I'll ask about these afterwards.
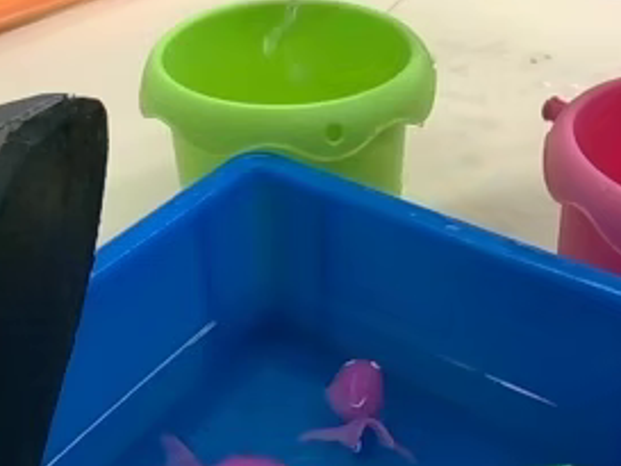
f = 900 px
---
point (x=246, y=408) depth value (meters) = 0.308
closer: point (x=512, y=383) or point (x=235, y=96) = point (x=512, y=383)
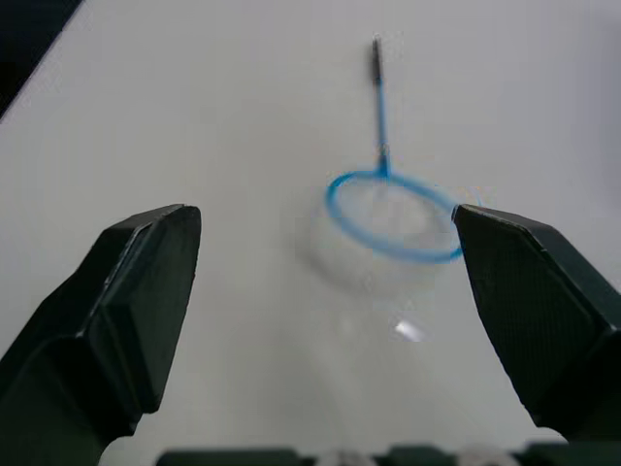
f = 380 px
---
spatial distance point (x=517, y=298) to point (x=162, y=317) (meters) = 0.067
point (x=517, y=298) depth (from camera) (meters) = 0.071
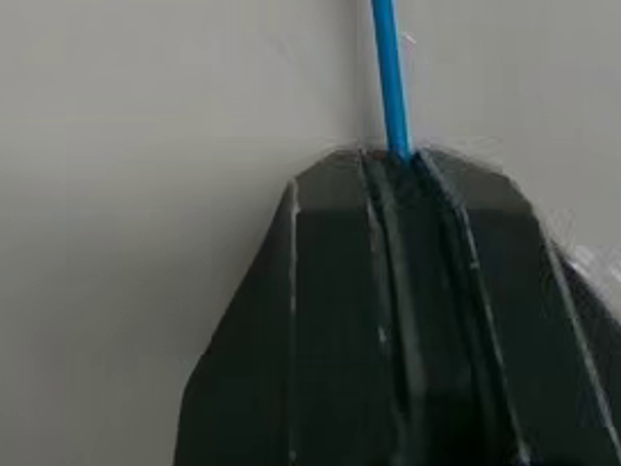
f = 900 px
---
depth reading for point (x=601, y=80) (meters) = 0.102
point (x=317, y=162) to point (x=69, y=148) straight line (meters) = 0.028
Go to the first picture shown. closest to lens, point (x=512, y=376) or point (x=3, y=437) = point (x=3, y=437)
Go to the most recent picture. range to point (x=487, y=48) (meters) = 0.102
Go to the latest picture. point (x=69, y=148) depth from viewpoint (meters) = 0.097
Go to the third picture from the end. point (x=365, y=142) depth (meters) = 0.320
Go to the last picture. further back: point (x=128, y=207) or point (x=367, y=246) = point (x=128, y=207)
